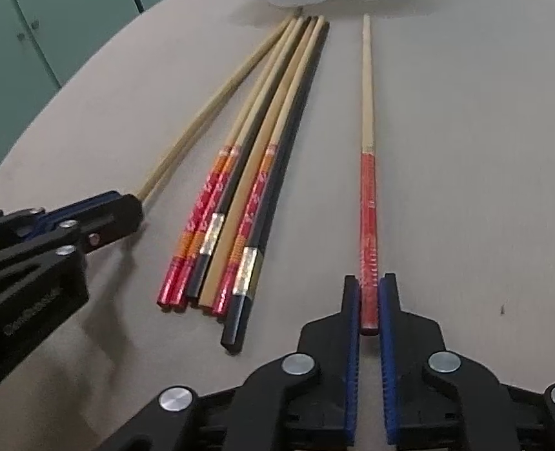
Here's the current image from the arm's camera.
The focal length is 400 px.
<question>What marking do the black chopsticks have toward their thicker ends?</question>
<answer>A shiny silvery or gold band</answer>
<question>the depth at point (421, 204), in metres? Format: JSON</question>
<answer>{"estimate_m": 0.145}</answer>
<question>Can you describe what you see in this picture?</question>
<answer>I see several chopsticks lying on a pale tabletop, with one apart from the rest between the dark jaws of my gripper and part of another dark gripper or arm at the left.</answer>
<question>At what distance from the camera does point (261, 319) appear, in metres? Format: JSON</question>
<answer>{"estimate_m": 0.137}</answer>
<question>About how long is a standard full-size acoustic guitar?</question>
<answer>A standard full-size acoustic guitar is about one metre long.</answer>
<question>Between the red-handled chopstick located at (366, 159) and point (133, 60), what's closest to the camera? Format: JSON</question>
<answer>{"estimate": "red-handled chopstick located at (366, 159)"}</answer>
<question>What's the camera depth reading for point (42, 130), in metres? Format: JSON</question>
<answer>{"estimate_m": 0.308}</answer>
